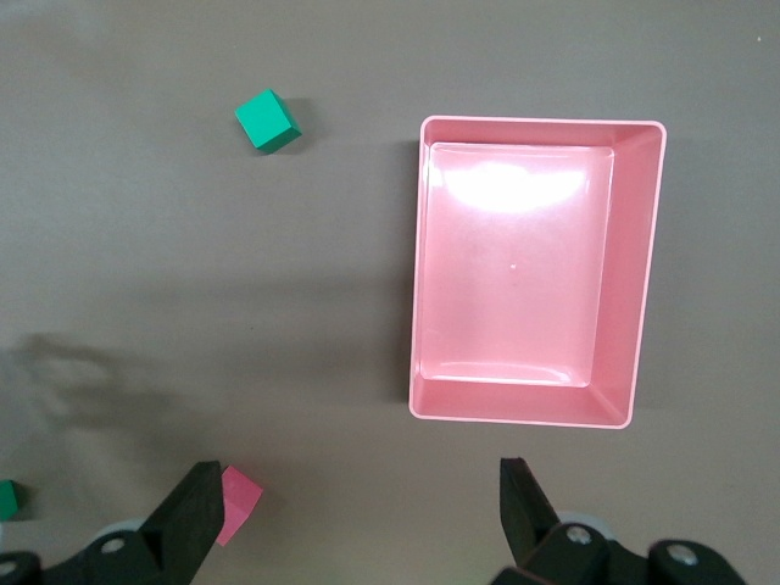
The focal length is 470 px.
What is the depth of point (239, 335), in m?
0.626
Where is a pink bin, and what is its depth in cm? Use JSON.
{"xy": [538, 207], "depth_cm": 57.4}
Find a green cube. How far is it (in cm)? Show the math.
Pixel: (269, 124)
Endpoints: (253, 99), (282, 145)
Size in pixels = √((282 - 253)² + (145 - 99)²) = 54 px
Actual size ≈ 5.8 cm
Depth = focal length · actual size / size in pixels = 470 · 5.8 / 54 = 50.5 cm
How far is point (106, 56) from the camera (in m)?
0.575
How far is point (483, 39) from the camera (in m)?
0.545
